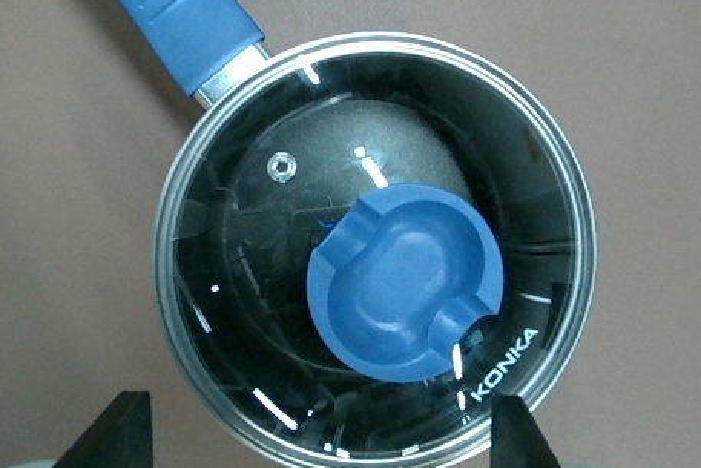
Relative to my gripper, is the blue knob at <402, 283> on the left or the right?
right
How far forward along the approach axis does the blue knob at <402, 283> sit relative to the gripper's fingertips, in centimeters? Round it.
2 centimeters
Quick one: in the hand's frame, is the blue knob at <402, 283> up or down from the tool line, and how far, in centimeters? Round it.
3 centimeters up
